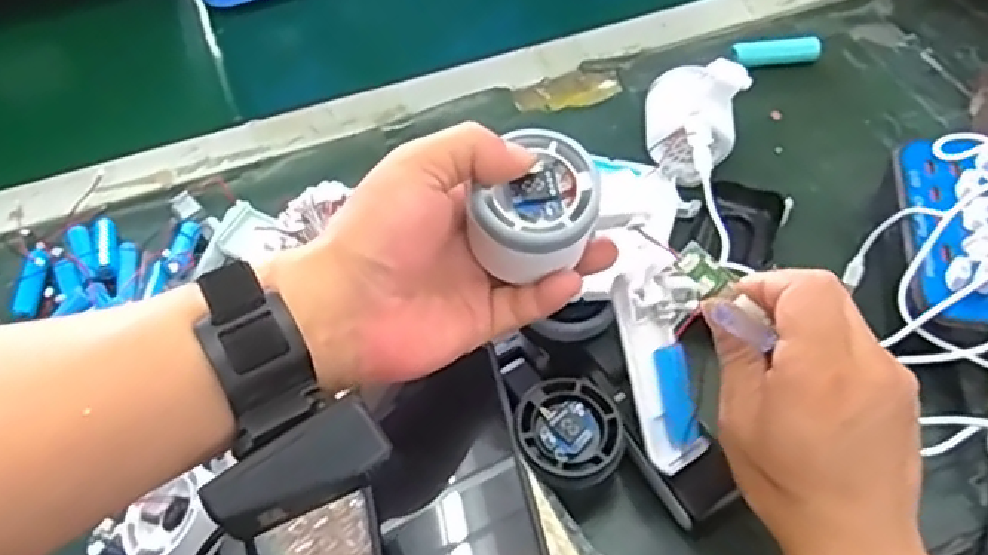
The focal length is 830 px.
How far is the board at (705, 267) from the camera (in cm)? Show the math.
Edge pixels: (690, 242), (725, 290)
Actual size ≈ 2.8 cm
Apparent size = √((725 − 690)² + (290 − 242)²) = 59 px
Depth = focal length × actual size ÷ apparent size = 830 × 2.8 ÷ 59 = 39.4 cm
